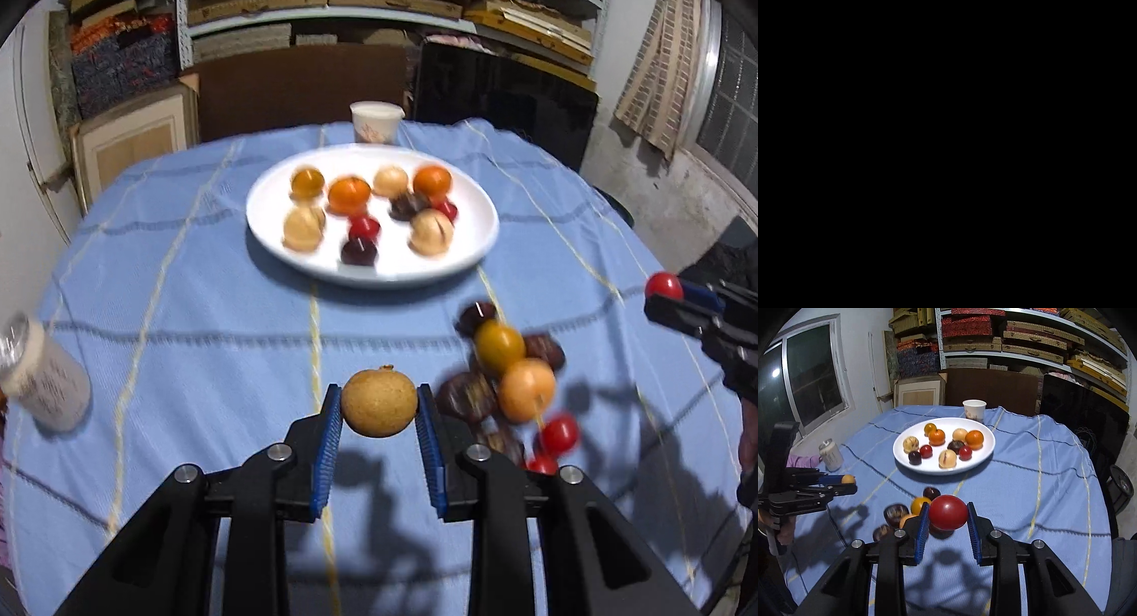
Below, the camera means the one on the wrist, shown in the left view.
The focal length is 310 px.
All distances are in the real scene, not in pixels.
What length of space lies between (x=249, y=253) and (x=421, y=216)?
0.166 meters

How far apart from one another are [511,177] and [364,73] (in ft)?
3.023

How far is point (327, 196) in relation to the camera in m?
0.308

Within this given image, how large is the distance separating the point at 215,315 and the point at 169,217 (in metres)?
0.195

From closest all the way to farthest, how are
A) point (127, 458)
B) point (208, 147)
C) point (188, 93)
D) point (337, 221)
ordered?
point (127, 458) → point (337, 221) → point (208, 147) → point (188, 93)

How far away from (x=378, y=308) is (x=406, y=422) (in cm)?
14.8

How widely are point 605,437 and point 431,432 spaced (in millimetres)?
208

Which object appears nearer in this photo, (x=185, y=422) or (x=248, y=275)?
(x=185, y=422)

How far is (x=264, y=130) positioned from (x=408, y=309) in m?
1.162

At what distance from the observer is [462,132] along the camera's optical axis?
0.536 m

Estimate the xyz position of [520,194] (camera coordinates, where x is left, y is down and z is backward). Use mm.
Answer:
(-213, -172, -412)

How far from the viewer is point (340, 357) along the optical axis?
220 millimetres

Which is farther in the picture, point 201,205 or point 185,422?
point 201,205

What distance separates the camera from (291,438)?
0.268 ft

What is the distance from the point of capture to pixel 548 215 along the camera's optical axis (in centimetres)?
38.7

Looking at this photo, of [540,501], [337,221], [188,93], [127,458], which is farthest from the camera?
[188,93]

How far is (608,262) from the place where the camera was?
297 mm

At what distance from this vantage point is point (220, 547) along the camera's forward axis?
123 millimetres

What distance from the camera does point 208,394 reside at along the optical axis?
190 millimetres

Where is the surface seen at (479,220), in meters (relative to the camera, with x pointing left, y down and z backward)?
(-0.107, -0.094, -0.311)

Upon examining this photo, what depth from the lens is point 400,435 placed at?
188 mm

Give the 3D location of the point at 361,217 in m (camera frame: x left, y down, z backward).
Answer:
(0.016, -0.081, -0.271)

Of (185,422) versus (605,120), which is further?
(605,120)
